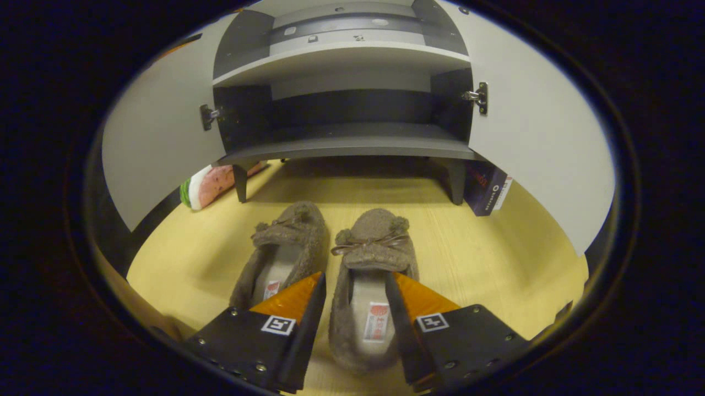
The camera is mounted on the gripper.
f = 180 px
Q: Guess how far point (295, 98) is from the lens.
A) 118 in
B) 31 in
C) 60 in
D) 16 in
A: D)
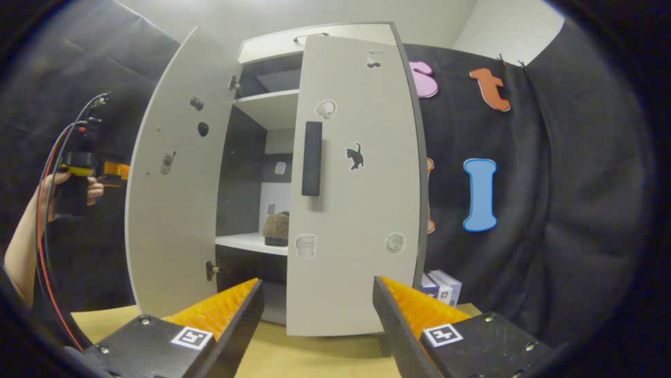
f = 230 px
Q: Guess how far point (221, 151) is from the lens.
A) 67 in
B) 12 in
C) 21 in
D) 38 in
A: C)
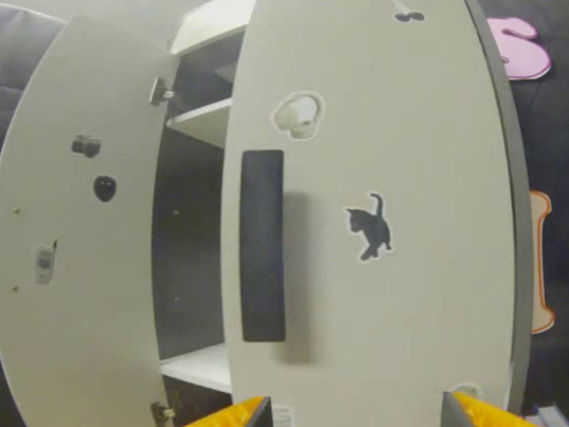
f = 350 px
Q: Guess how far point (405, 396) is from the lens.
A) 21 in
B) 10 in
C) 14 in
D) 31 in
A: B)
